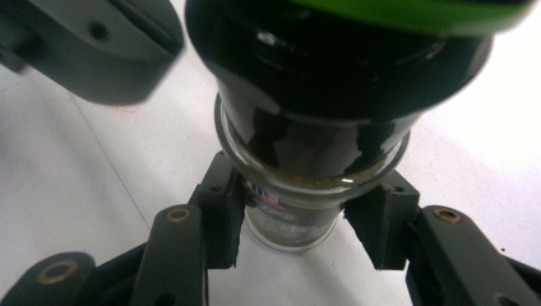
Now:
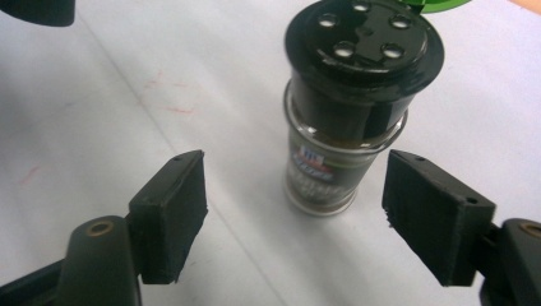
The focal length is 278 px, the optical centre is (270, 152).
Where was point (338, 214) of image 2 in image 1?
[310, 249]
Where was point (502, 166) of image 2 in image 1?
[511, 186]
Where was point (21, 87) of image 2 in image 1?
out of view
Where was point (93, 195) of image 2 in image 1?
out of view
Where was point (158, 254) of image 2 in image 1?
on the gripper
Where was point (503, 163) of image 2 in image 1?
[512, 183]
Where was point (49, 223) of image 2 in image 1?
out of view
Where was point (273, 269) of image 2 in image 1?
out of view
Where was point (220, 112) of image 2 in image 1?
[171, 113]
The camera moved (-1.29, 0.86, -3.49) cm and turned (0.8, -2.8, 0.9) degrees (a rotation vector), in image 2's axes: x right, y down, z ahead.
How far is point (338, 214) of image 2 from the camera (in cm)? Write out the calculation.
Same point in image 1: (310, 249)
Lens distortion: small
With the camera's turn undone = (310, 249) rotated by (-0.8, 2.8, -0.9) degrees = (326, 253)
Shift in y = 253 − 214 = 39 px
Pixels from centre = 253 − 152 = 101 px
Depth = (focal length × move down − pixels from centre × move ahead) ÷ shift = (278 × 0.86 − 101 × (-3.49)) ÷ 39 = (239.08 − (-352.49)) ÷ 39 = 591.57 ÷ 39 = 15.2 cm
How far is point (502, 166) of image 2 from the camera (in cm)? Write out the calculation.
Same point in image 1: (511, 186)
Lens distortion: small
With the camera's turn undone = (511, 186) rotated by (-0.8, 2.8, -0.9) degrees = (537, 188)
Shift in x = 537 − 502 = 35 px
Pixels from centre = 537 − 270 = 267 px
Depth = (focal length × move right − pixels from centre × move ahead) ÷ shift = (278 × (-1.29) − 267 × (-3.49)) ÷ 35 = (-358.62 − (-931.83)) ÷ 35 = 573.21 ÷ 35 = 16.4 cm
